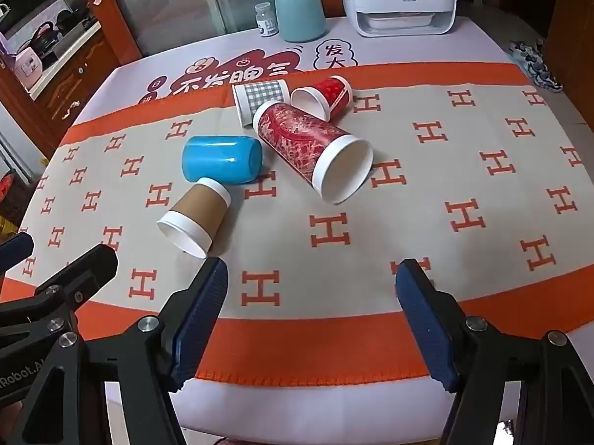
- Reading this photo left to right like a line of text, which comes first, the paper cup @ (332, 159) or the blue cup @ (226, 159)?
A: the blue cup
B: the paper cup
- A
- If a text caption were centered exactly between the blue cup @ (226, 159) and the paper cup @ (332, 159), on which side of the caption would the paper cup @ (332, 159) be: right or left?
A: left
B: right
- B
